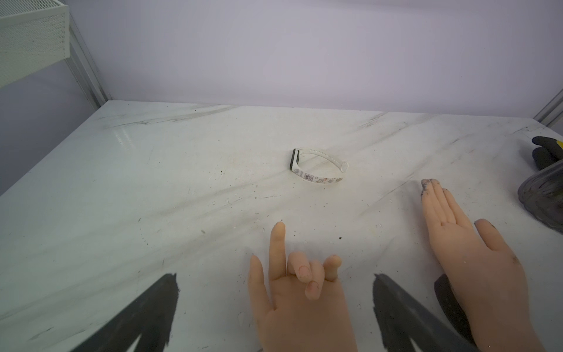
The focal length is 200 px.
The white watch lies ahead of the gripper tips, along the gripper axis, by 0.260 m.
Aligning the TCP with the white watch requires a shift to the right.
